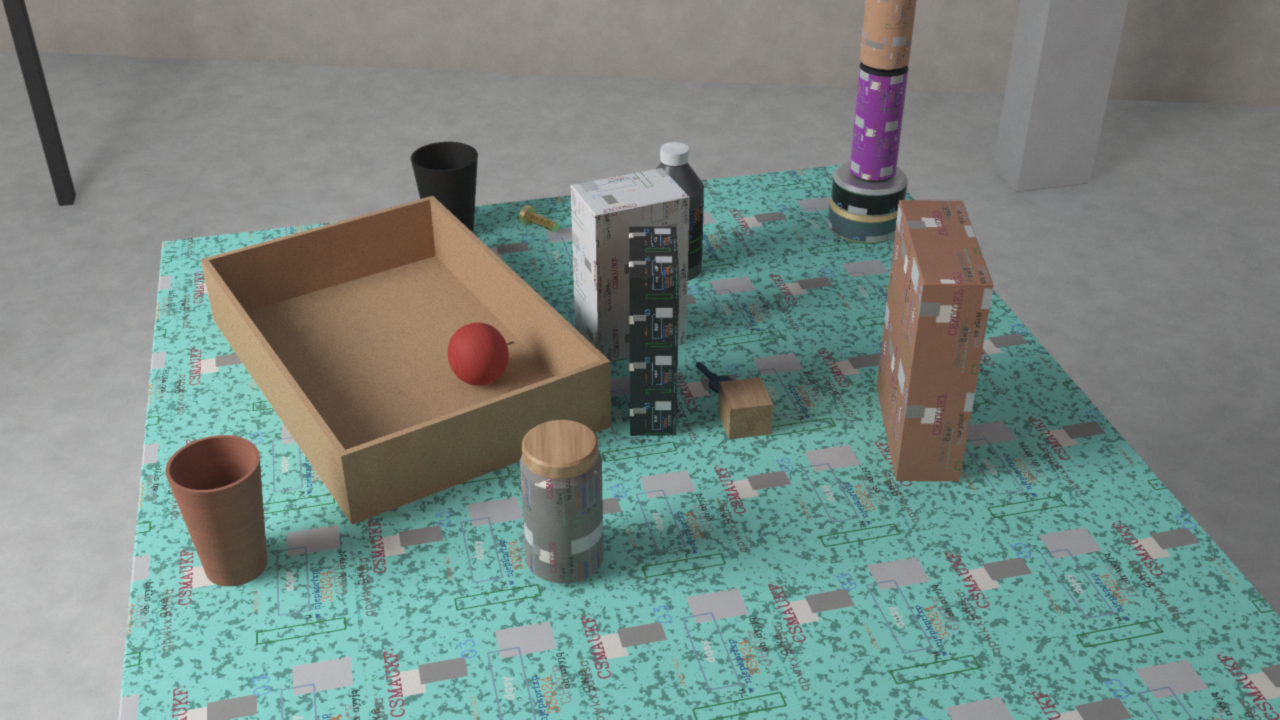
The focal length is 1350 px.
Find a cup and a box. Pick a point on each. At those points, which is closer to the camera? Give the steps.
Cup: pixel (448, 177), depth: about 150.5 cm
Box: pixel (932, 339), depth: about 112.0 cm
Depths: 112.0 < 150.5
Closer to the camera: box
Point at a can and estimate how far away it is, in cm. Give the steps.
Pixel: (877, 124)
Edges: (872, 182), (883, 72)
Apparent span = sqrt((883 - 872)^2 + (182 - 72)^2) = 111 px
True span: about 12.8 cm
Distance = focal length * true span / apparent span = 1350 * 12.8 / 111 = 155.7 cm
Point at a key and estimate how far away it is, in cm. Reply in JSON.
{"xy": [712, 377], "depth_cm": 133.4}
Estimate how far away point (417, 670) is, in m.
1.024
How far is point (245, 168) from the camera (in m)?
3.329
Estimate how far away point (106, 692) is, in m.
1.951
